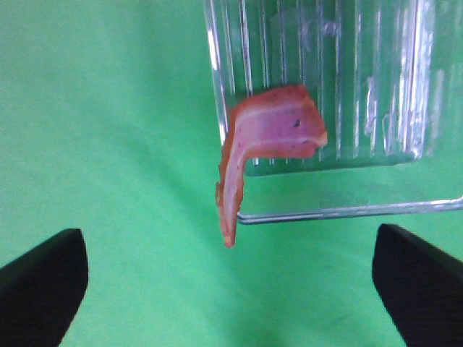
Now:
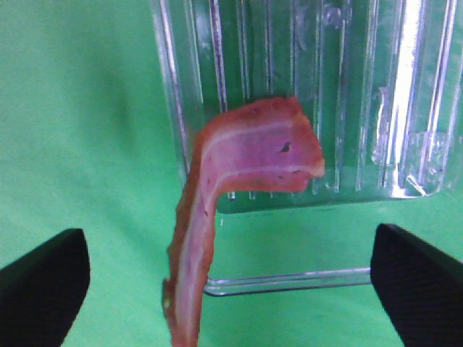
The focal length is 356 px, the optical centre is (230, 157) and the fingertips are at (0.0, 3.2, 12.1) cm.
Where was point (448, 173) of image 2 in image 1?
[426, 143]
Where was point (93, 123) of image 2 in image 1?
[153, 105]
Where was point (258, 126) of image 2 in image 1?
[276, 107]
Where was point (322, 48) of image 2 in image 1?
[322, 51]
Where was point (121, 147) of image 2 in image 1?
[173, 124]
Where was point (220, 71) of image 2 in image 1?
[247, 67]
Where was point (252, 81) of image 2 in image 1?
[270, 74]
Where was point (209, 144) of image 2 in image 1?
[240, 119]
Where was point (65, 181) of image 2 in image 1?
[131, 149]
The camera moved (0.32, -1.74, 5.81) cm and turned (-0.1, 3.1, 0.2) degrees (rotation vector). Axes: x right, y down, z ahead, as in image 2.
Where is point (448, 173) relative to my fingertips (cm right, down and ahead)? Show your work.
In image 1: (426, 143)
Lens distortion: small
Corrected for the turn = (426, 143) rotated by (0.1, -3.1, -0.2) degrees = (402, 142)
Shift in x = 402 - 448 = -46 px
Pixels from centre = 402 - 230 = 172 px
Depth = (focal length × move right - pixels from centre × move ahead) / shift = (356 × 0.32 - 172 × 5.81) / (-46) = (113.92 - 999.32) / (-46) = -885.4 / (-46) = 19.2 cm
Right of the camera ≈ 11.6 cm
Down from the camera ≈ 0.8 cm
From the fingertips = (right, down, depth) - fingertips = (11.6, 0.8, 19.2) - (0.0, 3.2, 12.1) = (11.6, -2.4, 7.1) cm
Between the fingers? no
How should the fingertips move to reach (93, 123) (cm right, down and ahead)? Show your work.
In image 1: (153, 105)
Lens distortion: small
Corrected for the turn = (153, 105) rotated by (0.1, -3.1, -0.2) degrees = (132, 104)
Shift in x = 132 - 93 = 39 px
Pixels from centre = 132 - 230 = -98 px
Depth = (focal length × move right - pixels from centre × move ahead) / shift = (356 × 0.32 - (-98) × 5.81) / 39 = (113.92 - (-569.38)) / 39 = 683.3 / 39 = 17.5 cm
Right of the camera = (x - centre x) × depth / focal length = (93 - 230) × 17.5 / 356 = -6.7 cm
Down from the camera = (y - centre y) × depth / focal length = (123 - 157) × 17.5 / 356 = -1.7 cm
From the fingertips = (right, down, depth) - fingertips = (-6.7, -1.7, 17.5) - (0.0, 3.2, 12.1) = (-6.7, -4.9, 5.4) cm
Between the fingers? no
